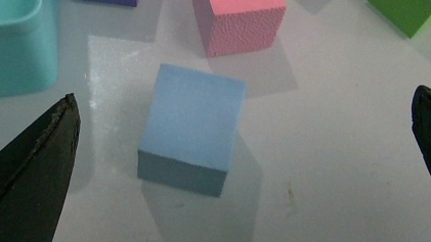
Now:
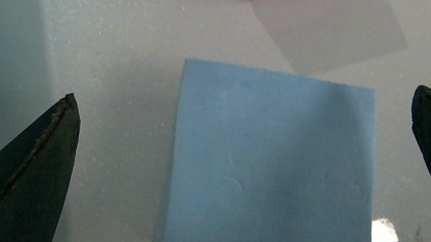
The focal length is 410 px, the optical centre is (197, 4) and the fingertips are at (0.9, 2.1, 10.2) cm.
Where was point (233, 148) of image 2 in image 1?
[177, 99]
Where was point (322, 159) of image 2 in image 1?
[217, 106]
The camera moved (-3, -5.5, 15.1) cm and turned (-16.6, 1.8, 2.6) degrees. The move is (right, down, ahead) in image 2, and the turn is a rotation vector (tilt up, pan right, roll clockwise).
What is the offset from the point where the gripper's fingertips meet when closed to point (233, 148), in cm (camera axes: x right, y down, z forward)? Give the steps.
In image 1: (177, 99)
Lens distortion: small
With the camera's turn undone = (177, 99) rotated by (16.6, -1.8, -2.6) degrees = (166, -20)
Shift in y = -20 - 148 = -168 px
Pixels from centre = -20 - 4 = -24 px
Depth = (focal length * move down - pixels from centre * move ahead) / shift = (410 * (-5.5) - (-24) * 15.1) / (-168) = (-2255 - (-362.4)) / (-168) = -1892.6 / (-168) = 11.3 cm
Right of the camera = (x - centre x) * depth / focal length = (233 - 197) * 11.3 / 410 = 1.0 cm
Down from the camera = (y - centre y) * depth / focal length = (148 - 4) * 11.3 / 410 = 4.0 cm
Offset = (right, down, depth) - fingertips = (1.0, 4.0, 11.3) - (0.9, 2.1, 10.2) = (0.1, 1.9, 1.1) cm
Between the fingers? no
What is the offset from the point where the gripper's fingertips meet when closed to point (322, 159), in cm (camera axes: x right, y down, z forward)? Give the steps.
In image 1: (217, 106)
Lens distortion: small
With the camera's turn undone = (217, 106) rotated by (16.6, -1.8, -2.6) degrees = (205, -16)
Shift in y = -16 - 159 = -175 px
Pixels from centre = -16 - 4 = -20 px
Depth = (focal length * move down - pixels from centre * move ahead) / shift = (410 * (-5.5) - (-20) * 15.1) / (-175) = (-2255 - (-302)) / (-175) = -1953 / (-175) = 11.2 cm
Right of the camera = (x - centre x) * depth / focal length = (322 - 197) * 11.2 / 410 = 3.4 cm
Down from the camera = (y - centre y) * depth / focal length = (159 - 4) * 11.2 / 410 = 4.2 cm
Offset = (right, down, depth) - fingertips = (3.4, 4.2, 11.2) - (0.9, 2.1, 10.2) = (2.5, 2.1, 1.0) cm
Between the fingers? no
